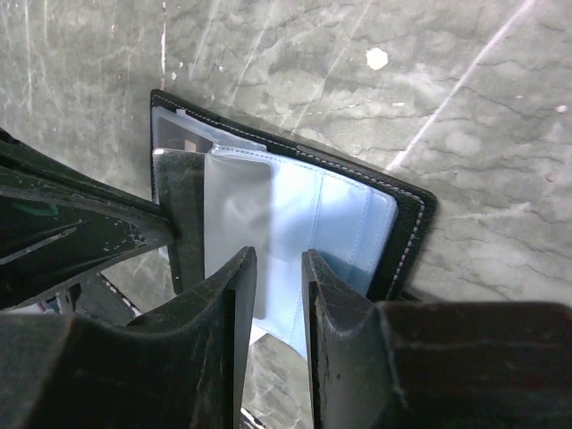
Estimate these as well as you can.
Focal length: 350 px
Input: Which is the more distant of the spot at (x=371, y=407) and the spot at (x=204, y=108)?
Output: The spot at (x=204, y=108)
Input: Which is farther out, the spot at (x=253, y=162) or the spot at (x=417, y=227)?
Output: The spot at (x=253, y=162)
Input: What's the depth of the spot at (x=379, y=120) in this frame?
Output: 4.8 in
